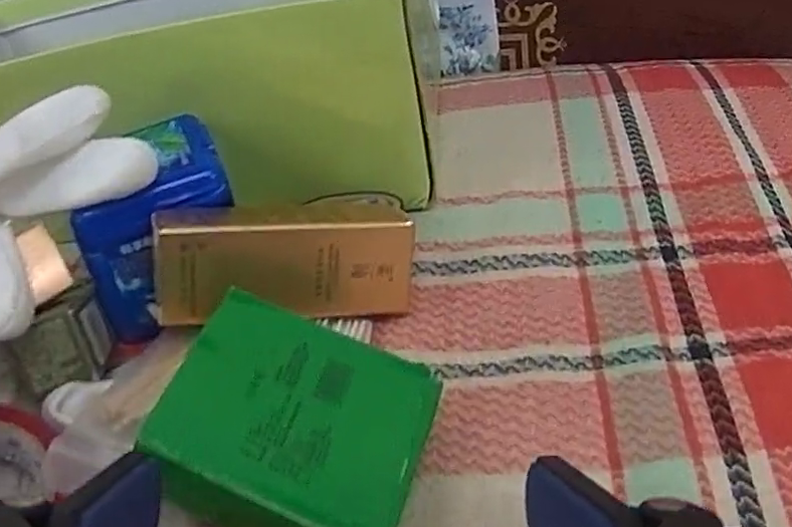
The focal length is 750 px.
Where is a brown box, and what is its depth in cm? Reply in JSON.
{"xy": [317, 260], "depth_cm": 23.0}
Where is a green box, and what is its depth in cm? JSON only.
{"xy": [288, 432], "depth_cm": 17.2}
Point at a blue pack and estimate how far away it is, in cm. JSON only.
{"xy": [111, 233], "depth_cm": 23.2}
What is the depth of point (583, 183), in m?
0.29
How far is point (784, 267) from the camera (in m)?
0.23
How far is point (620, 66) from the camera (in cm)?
37.0
